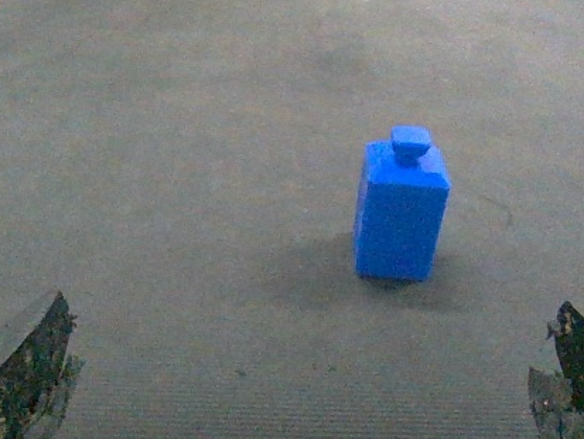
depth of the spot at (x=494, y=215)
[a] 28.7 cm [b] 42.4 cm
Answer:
[b] 42.4 cm
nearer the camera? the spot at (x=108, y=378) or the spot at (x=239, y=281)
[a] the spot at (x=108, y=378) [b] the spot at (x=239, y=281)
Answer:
[a] the spot at (x=108, y=378)
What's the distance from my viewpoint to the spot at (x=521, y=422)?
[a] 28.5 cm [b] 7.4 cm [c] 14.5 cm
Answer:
[a] 28.5 cm
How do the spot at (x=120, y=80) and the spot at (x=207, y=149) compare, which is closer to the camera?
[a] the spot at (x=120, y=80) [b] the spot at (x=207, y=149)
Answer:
[b] the spot at (x=207, y=149)
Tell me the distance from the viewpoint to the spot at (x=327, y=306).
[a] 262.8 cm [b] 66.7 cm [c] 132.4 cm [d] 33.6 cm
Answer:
[d] 33.6 cm
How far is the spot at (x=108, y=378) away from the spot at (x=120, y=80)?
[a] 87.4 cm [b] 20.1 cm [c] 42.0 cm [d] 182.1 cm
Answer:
[c] 42.0 cm
